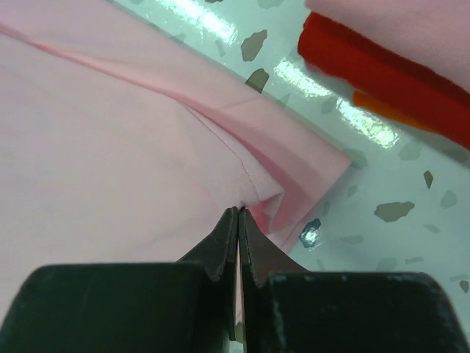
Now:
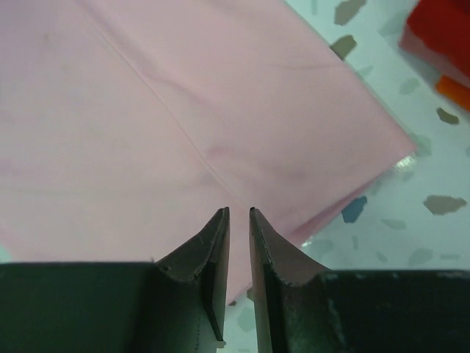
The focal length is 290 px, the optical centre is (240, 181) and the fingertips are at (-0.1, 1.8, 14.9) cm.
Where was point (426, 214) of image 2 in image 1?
[379, 223]
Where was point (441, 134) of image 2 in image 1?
[371, 144]
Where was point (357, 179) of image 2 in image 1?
[305, 202]
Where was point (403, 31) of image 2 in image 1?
[302, 59]
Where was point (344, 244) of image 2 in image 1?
[311, 268]
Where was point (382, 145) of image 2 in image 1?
[321, 165]
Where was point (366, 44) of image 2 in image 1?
[278, 74]
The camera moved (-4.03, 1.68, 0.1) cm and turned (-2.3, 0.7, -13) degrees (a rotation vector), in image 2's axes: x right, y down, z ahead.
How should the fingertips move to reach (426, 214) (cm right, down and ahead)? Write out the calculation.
Same point in image 1: (379, 223)
Lens distortion: small
With the camera's turn undone = (379, 223) rotated by (2.3, -0.7, 13) degrees = (362, 240)
Parallax in x = 362 - 426 = -64 px
Pixels from centre = 362 - 240 = 122 px
Depth = (focal length · move right - pixels from centre · move ahead) / parallax = (290 · (-4.03) - 122 · 0.1) / (-64) = (-1168.7 - 12.2) / (-64) = -1180.9 / (-64) = 18.5 cm
Right of the camera = (x - centre x) · depth / focal length = (426 - 240) · 18.5 / 290 = 11.9 cm
Down from the camera = (y - centre y) · depth / focal length = (214 - 181) · 18.5 / 290 = 2.1 cm
Offset = (right, down, depth) - fingertips = (11.9, 2.1, 18.5) - (-0.1, 1.8, 14.9) = (12.0, 0.3, 3.6) cm
Between the fingers? no
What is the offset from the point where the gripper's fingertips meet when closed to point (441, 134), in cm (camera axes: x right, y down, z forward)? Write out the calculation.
Same point in image 1: (371, 144)
Lens distortion: small
With the camera's turn undone = (371, 144) rotated by (2.3, -0.7, 13) degrees = (374, 162)
Parallax in x = 374 - 441 = -67 px
Pixels from centre = 374 - 240 = 134 px
Depth = (focal length · move right - pixels from centre · move ahead) / parallax = (290 · (-4.03) - 134 · 0.1) / (-67) = (-1168.7 - 13.4) / (-67) = -1182.1 / (-67) = 17.6 cm
Right of the camera ≈ 12.4 cm
Down from the camera ≈ -2.9 cm
Offset = (right, down, depth) - fingertips = (12.4, -2.9, 17.6) - (-0.1, 1.8, 14.9) = (12.5, -4.7, 2.7) cm
Between the fingers? no
